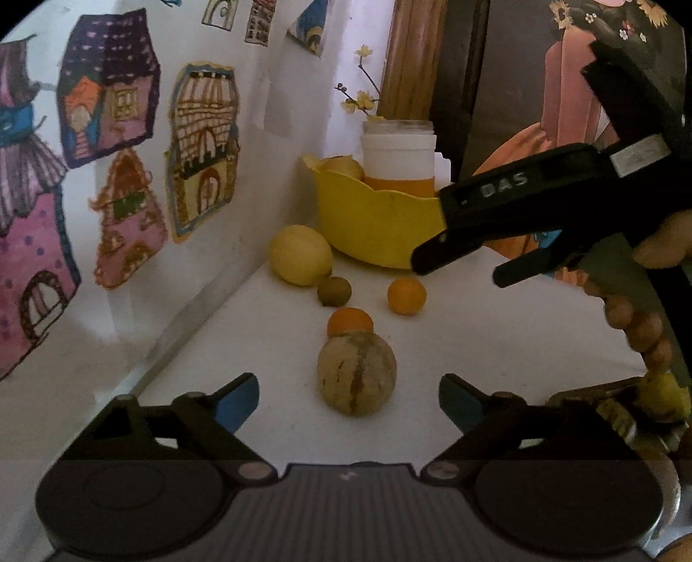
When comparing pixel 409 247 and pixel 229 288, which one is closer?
pixel 229 288

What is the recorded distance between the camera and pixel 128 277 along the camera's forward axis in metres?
0.124

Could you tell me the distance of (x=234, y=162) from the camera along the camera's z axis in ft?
0.669

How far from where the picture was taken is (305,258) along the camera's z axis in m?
0.278

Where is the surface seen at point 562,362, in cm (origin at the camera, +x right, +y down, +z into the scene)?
(20.9, 6.2, 25.8)

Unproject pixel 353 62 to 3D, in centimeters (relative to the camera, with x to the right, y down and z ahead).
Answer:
(0.7, -32.8, 35.5)

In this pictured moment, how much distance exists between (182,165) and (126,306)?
80 millimetres

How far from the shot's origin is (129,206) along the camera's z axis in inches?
4.51

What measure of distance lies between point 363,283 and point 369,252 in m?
0.034

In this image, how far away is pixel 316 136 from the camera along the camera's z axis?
373 millimetres

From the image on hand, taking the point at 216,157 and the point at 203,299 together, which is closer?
the point at 216,157

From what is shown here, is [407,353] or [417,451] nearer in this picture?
[417,451]

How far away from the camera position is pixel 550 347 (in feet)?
0.912

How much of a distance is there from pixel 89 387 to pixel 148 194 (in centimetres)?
9.4

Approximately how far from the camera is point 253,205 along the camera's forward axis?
0.855 ft

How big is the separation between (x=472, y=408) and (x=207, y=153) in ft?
0.634

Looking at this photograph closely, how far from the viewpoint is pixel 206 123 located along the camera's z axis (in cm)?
15.5

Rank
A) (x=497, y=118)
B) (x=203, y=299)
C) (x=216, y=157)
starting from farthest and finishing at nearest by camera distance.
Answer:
(x=497, y=118) → (x=203, y=299) → (x=216, y=157)

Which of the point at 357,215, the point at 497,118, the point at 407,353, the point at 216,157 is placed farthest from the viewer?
the point at 497,118

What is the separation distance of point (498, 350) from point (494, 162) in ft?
1.680

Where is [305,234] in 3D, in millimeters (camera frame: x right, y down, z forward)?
(-39, -59, 284)

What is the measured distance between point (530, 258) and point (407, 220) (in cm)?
14.2

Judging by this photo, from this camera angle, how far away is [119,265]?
116 mm
